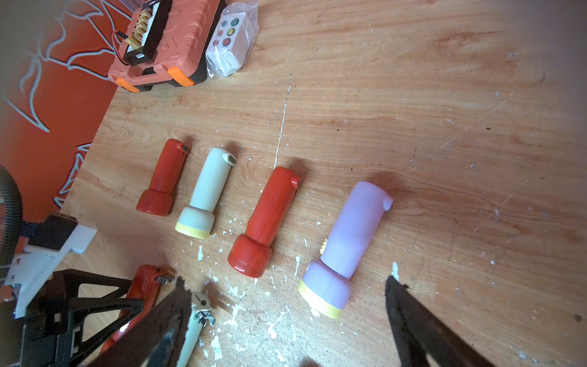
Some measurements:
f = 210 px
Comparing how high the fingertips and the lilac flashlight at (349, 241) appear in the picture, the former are lower.
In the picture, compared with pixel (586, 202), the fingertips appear lower.
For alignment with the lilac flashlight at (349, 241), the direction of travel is right.
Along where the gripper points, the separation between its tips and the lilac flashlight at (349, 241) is 9 cm.
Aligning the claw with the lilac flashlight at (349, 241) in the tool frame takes 6 cm right and 5 cm down.
